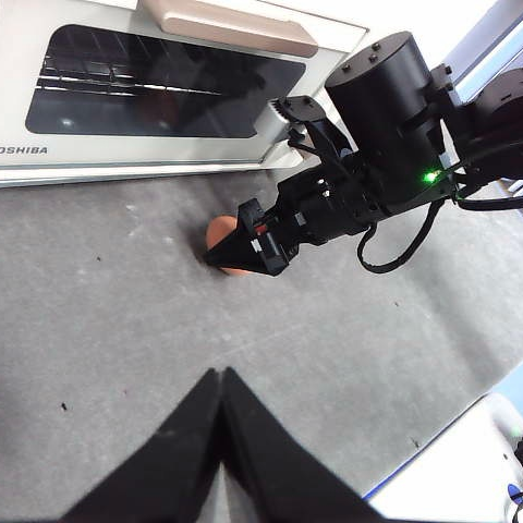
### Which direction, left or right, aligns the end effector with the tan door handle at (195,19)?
Left, as far as I can tell.

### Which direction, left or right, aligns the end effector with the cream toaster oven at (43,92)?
Left, as far as I can tell.

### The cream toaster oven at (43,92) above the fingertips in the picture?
Yes.

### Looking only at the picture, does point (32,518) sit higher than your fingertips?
No.

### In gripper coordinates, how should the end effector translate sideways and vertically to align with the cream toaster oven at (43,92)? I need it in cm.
Shift 11.3 cm left and 6.2 cm up.

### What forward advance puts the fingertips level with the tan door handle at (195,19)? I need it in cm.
I'd say 20.4 cm.

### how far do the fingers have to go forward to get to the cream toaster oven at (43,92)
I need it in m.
0.223 m in the pointing direction.

